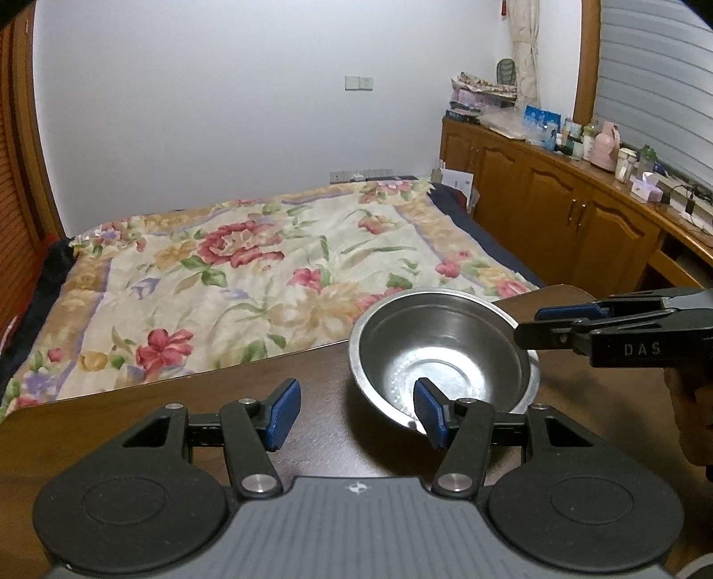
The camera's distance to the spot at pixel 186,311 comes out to 66.1 centimeters.
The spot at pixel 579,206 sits 107.3 centimeters from the camera.
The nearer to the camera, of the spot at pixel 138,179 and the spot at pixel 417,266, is the spot at pixel 417,266.
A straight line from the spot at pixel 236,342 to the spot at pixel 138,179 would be 150.6 centimeters long.
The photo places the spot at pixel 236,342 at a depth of 60.3 centimeters.
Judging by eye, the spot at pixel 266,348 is 60.4 centimeters from the camera.
